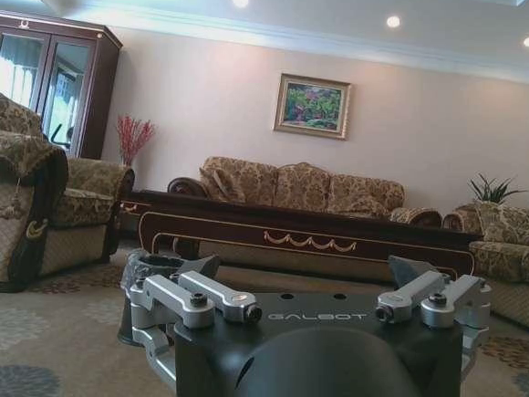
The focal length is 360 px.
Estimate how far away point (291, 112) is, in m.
3.944
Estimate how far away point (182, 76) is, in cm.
393.0
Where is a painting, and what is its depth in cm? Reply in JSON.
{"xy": [312, 105], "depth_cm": 395.8}
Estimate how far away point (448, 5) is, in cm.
321.5
